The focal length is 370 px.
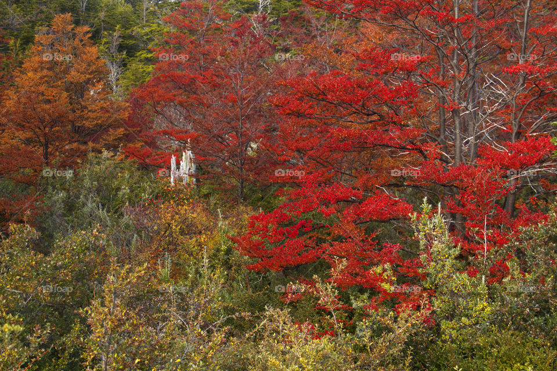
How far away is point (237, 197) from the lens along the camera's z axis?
1146 centimetres

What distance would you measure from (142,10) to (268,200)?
29.5 metres

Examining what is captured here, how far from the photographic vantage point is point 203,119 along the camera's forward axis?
40.8 feet

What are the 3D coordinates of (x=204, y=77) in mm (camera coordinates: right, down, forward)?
(-2926, -4257, 14469)

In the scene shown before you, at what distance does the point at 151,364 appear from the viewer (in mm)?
3545

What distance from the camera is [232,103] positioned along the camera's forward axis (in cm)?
1116

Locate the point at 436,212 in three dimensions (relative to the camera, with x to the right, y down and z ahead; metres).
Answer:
(2.68, 0.46, 6.20)

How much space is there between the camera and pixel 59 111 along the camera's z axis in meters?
10.8

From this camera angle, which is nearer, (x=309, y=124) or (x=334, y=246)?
(x=334, y=246)

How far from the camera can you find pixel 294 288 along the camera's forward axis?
537 centimetres

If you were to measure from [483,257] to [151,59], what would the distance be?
2869cm

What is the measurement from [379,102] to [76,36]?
12.7m

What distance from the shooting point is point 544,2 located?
6531 millimetres

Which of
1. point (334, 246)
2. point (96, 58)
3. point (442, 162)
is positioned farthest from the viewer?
point (96, 58)

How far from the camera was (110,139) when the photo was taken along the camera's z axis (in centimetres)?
1312

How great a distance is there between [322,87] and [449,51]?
3.02 meters

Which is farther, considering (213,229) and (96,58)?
(96,58)

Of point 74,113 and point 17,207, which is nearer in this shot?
point 17,207

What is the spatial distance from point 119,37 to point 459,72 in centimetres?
2785

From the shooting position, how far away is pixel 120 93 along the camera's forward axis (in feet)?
67.3

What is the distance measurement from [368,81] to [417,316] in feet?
13.6

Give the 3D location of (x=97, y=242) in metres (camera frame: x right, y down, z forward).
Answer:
(-2.59, 0.82, 5.25)

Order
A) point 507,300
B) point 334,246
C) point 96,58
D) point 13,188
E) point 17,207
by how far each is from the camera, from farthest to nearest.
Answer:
point 96,58 → point 13,188 → point 17,207 → point 334,246 → point 507,300
